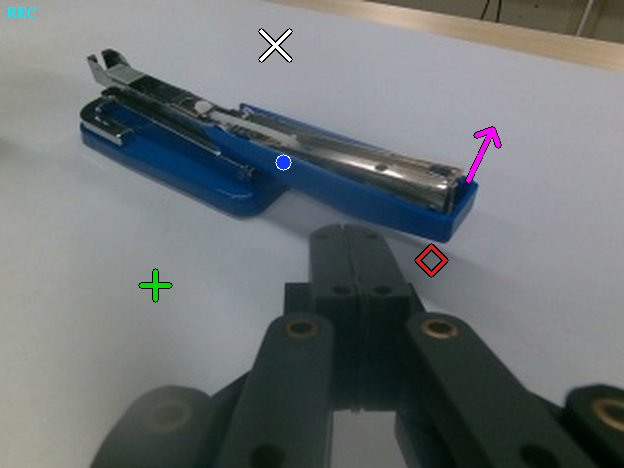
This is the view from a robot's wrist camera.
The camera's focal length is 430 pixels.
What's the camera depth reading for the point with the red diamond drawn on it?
0.166 m
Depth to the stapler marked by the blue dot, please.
0.168 m
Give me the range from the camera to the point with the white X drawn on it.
0.317 m
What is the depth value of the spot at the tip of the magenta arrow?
0.227 m
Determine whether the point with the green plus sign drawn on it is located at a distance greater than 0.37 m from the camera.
no
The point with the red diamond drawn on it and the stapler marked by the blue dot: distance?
0.070 m
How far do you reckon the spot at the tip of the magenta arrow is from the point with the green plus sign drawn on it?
0.185 m
